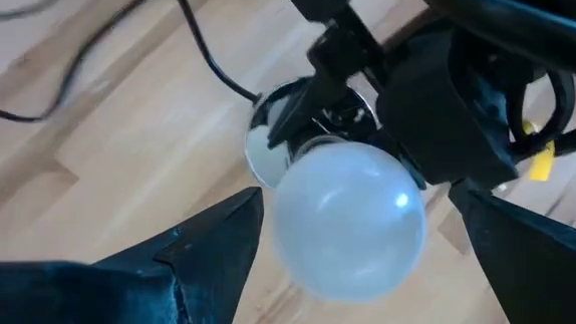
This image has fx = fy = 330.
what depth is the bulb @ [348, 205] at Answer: 10.6 cm
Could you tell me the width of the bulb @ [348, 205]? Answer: 5.3 cm
